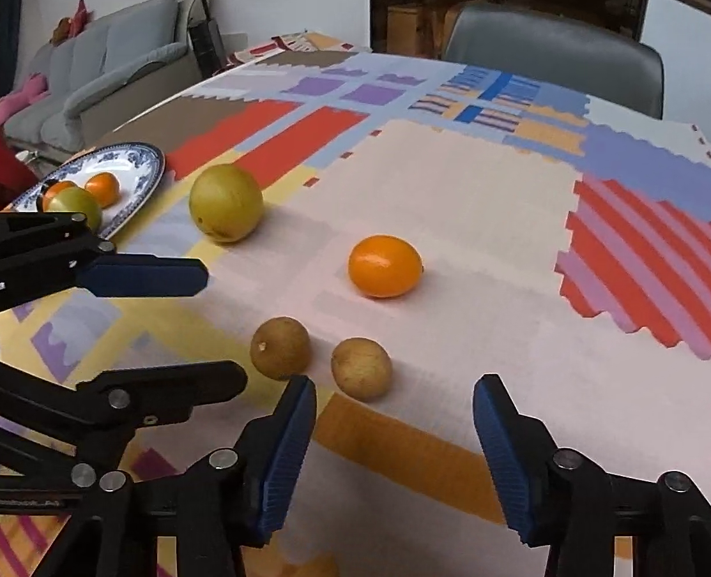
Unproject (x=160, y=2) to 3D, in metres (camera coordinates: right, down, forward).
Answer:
(-1.143, -1.564, 1.569)

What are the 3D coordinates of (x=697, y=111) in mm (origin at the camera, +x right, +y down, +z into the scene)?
(863, -457, 644)

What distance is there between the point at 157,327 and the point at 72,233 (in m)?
0.077

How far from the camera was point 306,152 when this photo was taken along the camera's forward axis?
0.326 meters

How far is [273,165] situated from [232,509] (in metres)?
0.287

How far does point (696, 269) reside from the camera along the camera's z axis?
205 millimetres

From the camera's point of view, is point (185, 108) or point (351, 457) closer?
point (351, 457)

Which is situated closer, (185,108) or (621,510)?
(621,510)

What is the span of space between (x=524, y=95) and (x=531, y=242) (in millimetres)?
310

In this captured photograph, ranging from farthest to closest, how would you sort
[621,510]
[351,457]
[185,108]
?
[185,108], [351,457], [621,510]

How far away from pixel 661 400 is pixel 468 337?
10.9cm

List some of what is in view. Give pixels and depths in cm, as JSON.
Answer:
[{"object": "whole plate", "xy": [140, 184], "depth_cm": 29.7}, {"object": "sofa", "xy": [114, 56], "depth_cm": 183.8}]

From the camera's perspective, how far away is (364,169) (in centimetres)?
29.8

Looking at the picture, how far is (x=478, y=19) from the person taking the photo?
1.659 ft

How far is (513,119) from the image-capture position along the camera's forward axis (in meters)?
0.369

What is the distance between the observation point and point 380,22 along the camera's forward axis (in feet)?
3.603

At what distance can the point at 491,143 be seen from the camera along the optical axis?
32.6cm

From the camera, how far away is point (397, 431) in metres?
0.157
